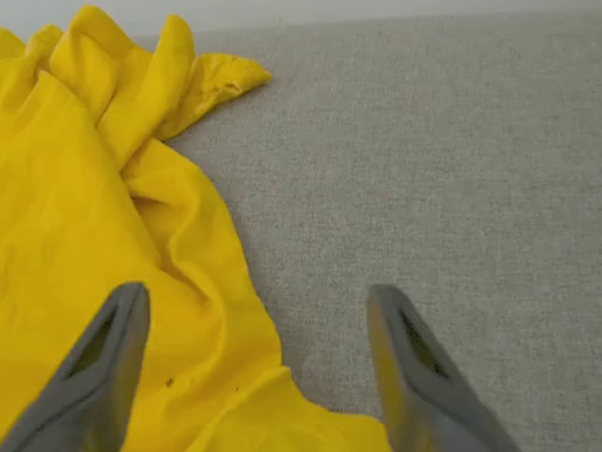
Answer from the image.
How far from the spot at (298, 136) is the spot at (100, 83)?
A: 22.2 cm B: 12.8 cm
B

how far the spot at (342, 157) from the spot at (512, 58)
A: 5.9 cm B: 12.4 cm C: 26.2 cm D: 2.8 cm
B

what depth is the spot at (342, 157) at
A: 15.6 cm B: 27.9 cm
B

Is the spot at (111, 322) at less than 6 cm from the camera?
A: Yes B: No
B

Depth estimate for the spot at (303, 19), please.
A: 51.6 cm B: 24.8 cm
A

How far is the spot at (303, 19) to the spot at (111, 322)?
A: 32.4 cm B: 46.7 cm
B

